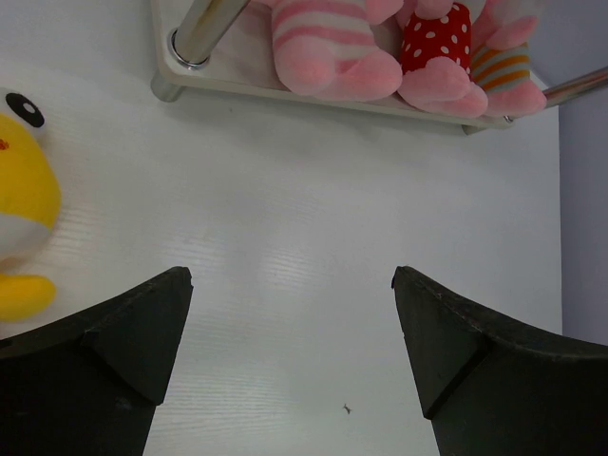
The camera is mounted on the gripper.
Input: fingers to the toy at (30,197) how far
No need to be exact. Don't use digits.
Output: Six inches
